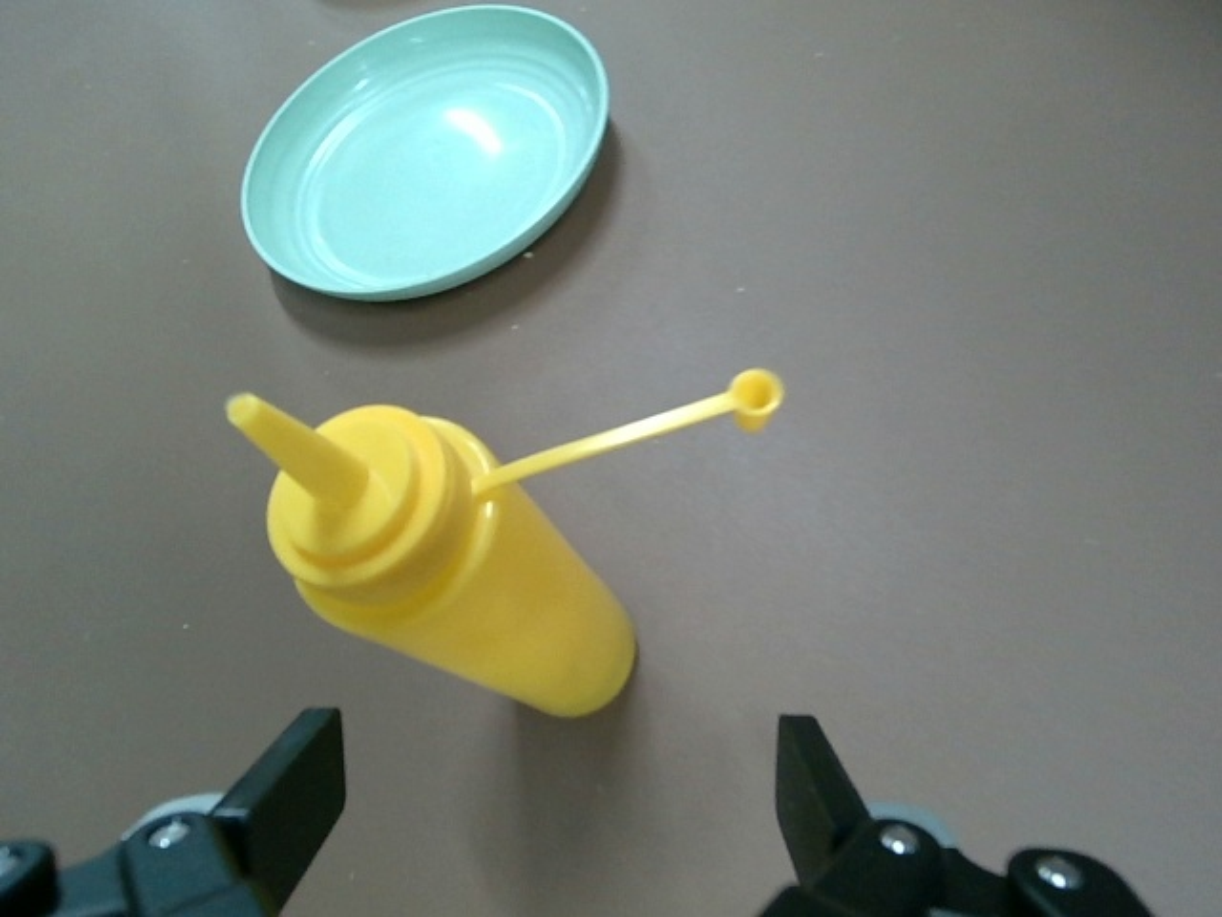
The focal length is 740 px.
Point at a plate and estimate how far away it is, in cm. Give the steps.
Location: (413, 167)
Edge pixels: (253, 242), (601, 68)
Size in the image = sqrt((601 - 253)^2 + (242 - 68)^2) = 389 px
Real size ≈ 19.6 cm
Distance = focal length * real size / size in the image = 740 * 19.6 / 389 = 37.3 cm
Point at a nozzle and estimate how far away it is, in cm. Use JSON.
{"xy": [302, 453], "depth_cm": 11.8}
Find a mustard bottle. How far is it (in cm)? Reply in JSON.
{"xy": [413, 539], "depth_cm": 13.0}
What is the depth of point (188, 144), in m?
0.46
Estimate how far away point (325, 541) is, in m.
0.13
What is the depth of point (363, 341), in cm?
35.5
